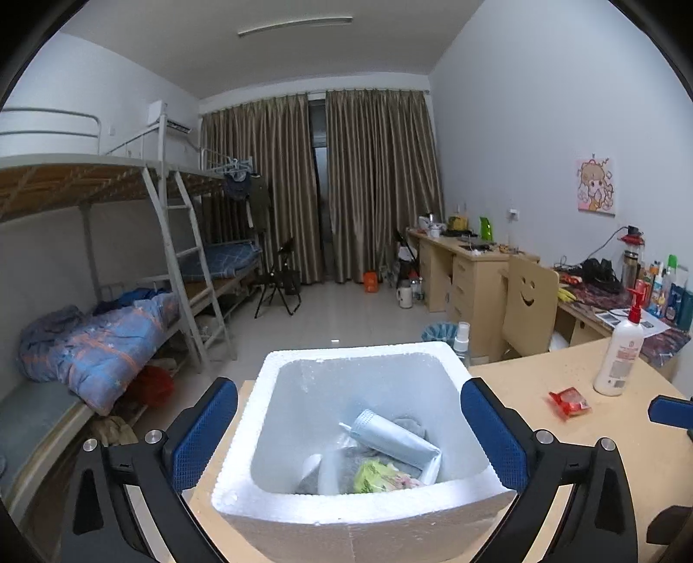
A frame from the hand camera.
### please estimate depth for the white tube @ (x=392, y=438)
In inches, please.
8.9 inches

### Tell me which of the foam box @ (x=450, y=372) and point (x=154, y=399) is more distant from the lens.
point (x=154, y=399)

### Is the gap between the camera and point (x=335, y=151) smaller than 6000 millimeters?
yep

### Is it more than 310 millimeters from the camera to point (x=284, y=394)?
nope

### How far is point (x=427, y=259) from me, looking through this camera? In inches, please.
98.1 inches

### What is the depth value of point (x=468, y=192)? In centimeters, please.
245.8 centimeters

